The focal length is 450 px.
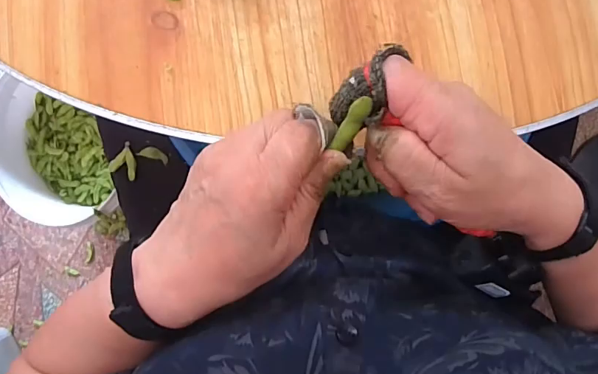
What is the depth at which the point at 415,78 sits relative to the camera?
0.207 metres

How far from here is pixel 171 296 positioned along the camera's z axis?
233 millimetres

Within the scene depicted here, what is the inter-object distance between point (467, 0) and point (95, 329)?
0.338 metres

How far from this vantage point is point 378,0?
0.927ft

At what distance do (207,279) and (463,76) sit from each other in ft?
0.693

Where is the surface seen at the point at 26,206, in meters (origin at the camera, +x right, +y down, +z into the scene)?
(-0.460, 0.046, 0.669)

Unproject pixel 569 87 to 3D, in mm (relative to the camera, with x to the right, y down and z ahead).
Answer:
(206, -69, 293)

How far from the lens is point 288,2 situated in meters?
0.281

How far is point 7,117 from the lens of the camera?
71.4cm

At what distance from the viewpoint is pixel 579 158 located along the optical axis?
1.049 m

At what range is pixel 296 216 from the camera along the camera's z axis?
236 millimetres

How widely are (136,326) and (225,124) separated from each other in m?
0.139

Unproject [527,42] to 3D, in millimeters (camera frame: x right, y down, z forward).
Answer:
(169, -100, 289)

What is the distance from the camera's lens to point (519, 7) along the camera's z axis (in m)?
0.286

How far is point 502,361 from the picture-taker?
0.215m
